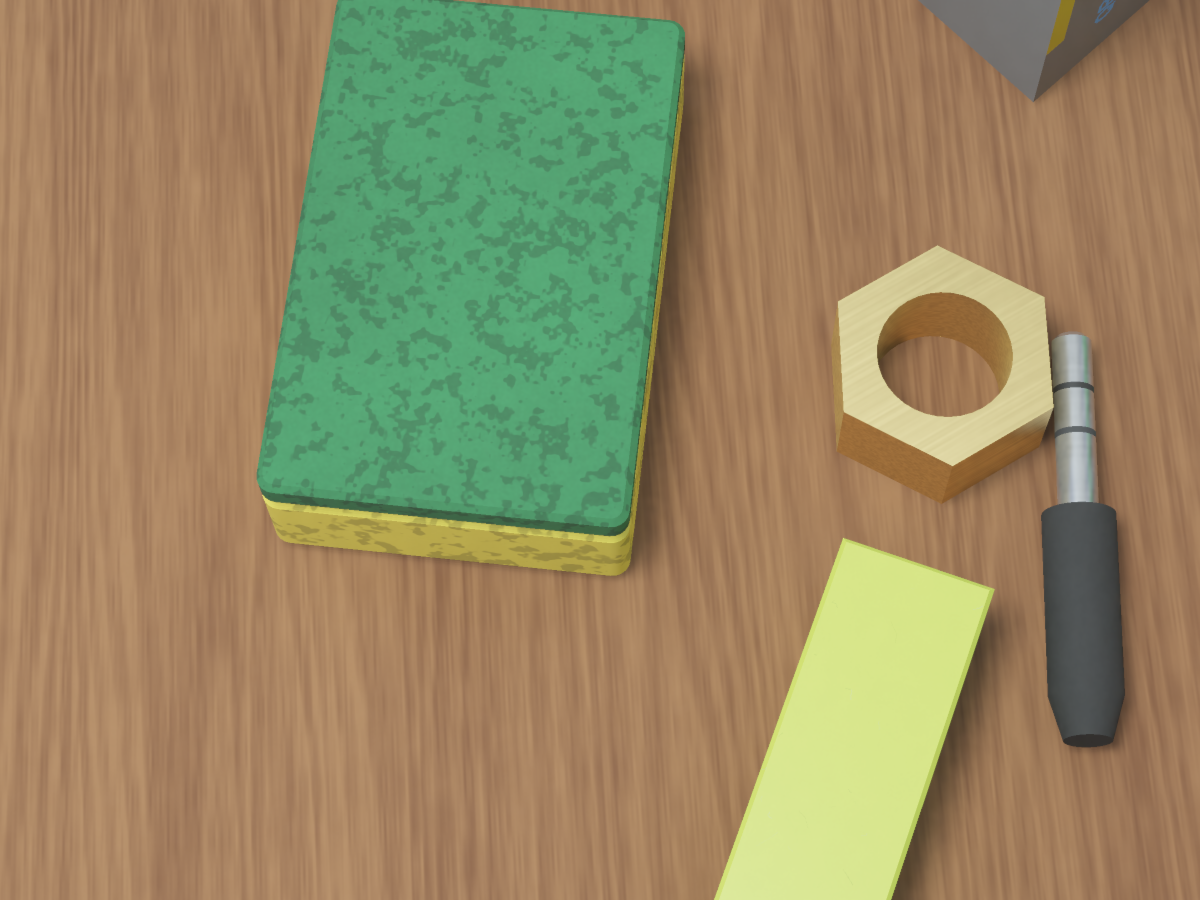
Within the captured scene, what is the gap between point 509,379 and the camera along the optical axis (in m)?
0.41

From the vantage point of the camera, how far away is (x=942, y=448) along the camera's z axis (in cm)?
41.7

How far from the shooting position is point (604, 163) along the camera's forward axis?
1.397 feet

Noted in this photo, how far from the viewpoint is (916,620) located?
0.40 m

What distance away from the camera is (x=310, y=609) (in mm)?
427

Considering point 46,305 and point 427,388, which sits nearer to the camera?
point 427,388

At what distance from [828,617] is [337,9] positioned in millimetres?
126

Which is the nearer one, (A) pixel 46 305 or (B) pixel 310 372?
(B) pixel 310 372

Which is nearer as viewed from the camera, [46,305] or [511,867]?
[511,867]

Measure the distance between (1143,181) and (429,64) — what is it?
119 mm

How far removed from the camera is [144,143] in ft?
1.50

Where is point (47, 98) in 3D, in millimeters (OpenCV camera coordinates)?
(-93, -59, 460)

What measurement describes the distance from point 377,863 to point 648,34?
0.447 feet

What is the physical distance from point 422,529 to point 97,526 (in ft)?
0.18

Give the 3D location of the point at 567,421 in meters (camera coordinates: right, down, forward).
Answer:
(-0.005, -0.004, 0.410)

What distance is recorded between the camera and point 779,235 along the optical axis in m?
0.45

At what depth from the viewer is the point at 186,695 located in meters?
0.42
